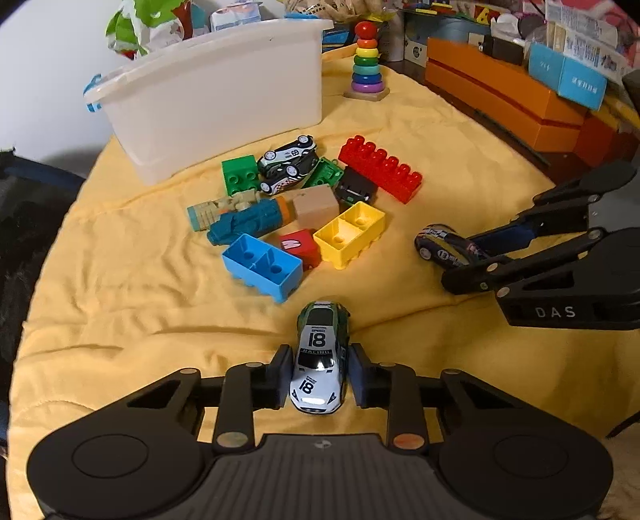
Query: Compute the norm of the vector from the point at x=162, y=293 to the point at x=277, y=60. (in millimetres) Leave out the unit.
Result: 254
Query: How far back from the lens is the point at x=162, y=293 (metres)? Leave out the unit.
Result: 0.196
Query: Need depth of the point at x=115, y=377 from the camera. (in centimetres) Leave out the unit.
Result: 15.3
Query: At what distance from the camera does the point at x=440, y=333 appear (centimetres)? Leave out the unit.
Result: 16.4
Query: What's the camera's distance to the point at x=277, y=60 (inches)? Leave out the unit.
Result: 9.7
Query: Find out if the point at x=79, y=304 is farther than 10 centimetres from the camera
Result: yes
